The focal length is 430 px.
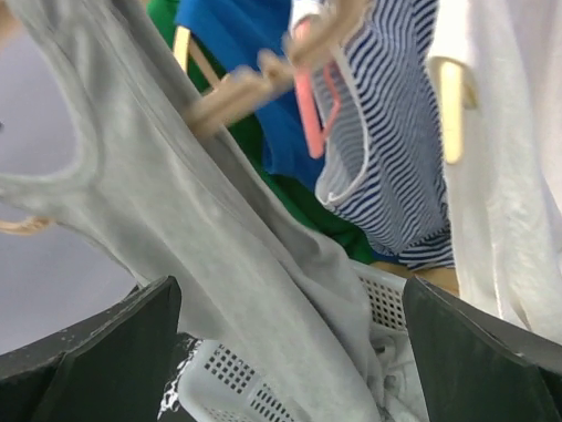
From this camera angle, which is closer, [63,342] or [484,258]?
[63,342]

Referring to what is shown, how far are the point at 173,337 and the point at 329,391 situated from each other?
0.951 ft

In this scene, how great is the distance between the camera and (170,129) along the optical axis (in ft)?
0.757

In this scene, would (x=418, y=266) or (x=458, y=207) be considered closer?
(x=458, y=207)

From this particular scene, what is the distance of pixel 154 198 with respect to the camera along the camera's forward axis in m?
0.273

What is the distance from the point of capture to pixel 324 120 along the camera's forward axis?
33.3 cm

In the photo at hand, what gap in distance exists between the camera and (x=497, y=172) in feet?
0.936

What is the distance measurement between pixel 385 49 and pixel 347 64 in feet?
0.197

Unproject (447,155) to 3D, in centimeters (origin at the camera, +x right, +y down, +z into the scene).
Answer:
(8.3, -2.8, 21.5)

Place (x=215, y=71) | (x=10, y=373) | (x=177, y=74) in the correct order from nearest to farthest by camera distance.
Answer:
(x=10, y=373) < (x=177, y=74) < (x=215, y=71)

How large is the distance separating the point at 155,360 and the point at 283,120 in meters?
0.354

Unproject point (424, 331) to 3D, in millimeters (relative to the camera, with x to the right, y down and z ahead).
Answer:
(42, 35, 123)

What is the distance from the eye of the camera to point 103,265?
883 millimetres

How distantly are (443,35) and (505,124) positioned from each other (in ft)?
0.294

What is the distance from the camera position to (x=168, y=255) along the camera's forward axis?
1.023 ft

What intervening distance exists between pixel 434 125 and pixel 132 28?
0.387 metres

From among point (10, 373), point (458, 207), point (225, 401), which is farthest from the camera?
point (225, 401)

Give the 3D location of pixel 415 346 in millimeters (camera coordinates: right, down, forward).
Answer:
(42, 42, 133)

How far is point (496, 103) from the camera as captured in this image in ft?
0.831

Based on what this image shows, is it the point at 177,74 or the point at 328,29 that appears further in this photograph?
the point at 177,74

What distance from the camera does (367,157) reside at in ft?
1.169

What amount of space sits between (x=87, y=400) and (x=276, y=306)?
0.243 meters

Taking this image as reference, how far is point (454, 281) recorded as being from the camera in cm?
59.1
